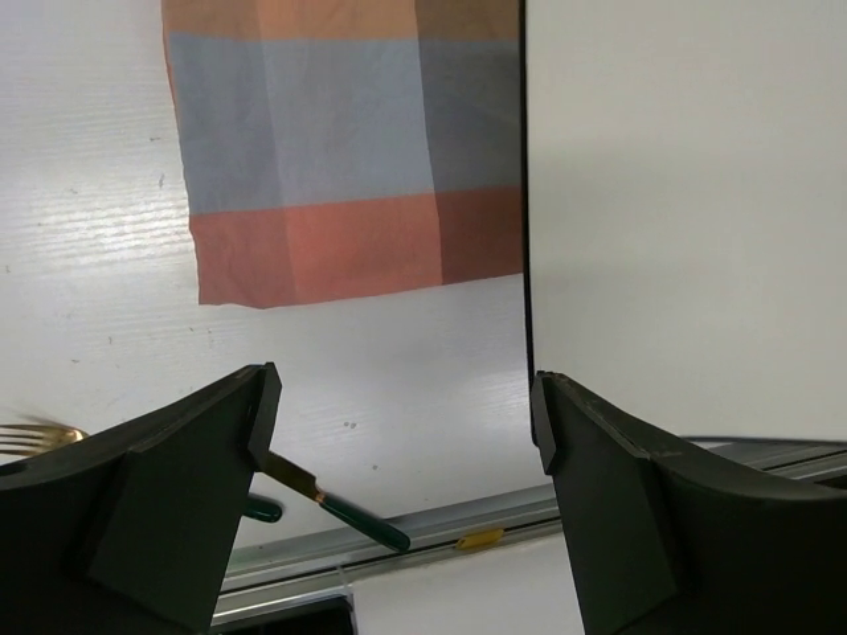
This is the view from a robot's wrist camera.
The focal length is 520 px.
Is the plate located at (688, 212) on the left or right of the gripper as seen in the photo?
Right

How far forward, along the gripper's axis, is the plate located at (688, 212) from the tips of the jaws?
About 0.088 meters

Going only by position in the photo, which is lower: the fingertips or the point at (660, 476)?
The point at (660, 476)

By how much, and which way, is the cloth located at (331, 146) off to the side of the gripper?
Left: 0.057 meters

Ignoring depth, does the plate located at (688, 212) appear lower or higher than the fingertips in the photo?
Higher

